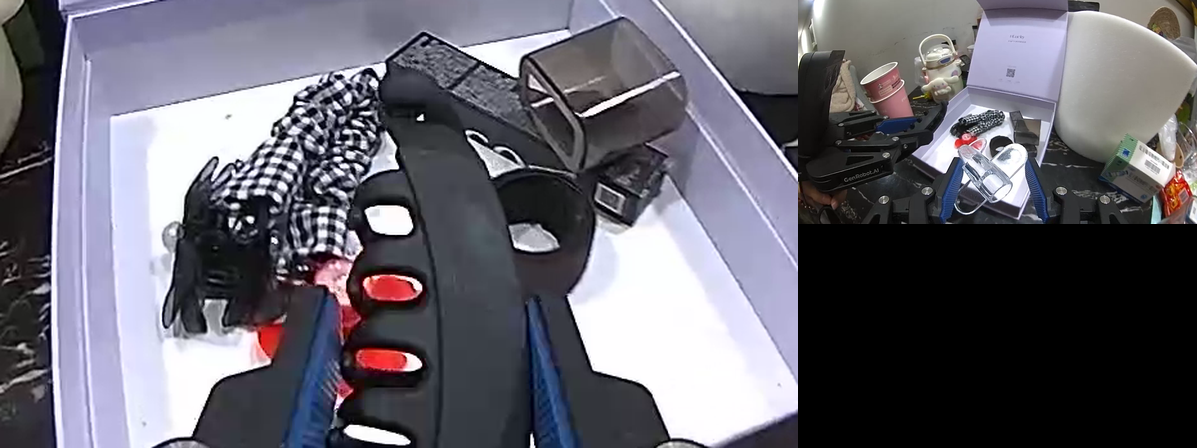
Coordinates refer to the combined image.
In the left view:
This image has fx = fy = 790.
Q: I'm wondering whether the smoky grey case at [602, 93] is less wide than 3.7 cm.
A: No
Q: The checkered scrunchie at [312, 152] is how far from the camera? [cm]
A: About 27 cm
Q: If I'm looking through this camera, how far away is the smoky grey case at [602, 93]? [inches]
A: About 10 in
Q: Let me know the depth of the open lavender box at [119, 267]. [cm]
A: About 27 cm
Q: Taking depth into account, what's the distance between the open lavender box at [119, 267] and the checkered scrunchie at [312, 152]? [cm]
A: About 8 cm
